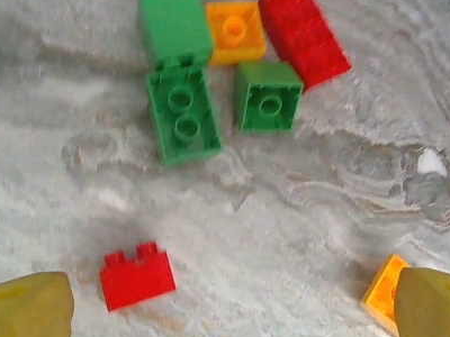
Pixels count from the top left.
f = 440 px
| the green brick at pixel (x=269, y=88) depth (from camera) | 249 millimeters. |
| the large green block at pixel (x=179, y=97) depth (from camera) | 239 millimeters. |
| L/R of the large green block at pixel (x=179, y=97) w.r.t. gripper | Left. |
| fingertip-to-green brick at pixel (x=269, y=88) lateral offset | 21 millimeters to the right. |
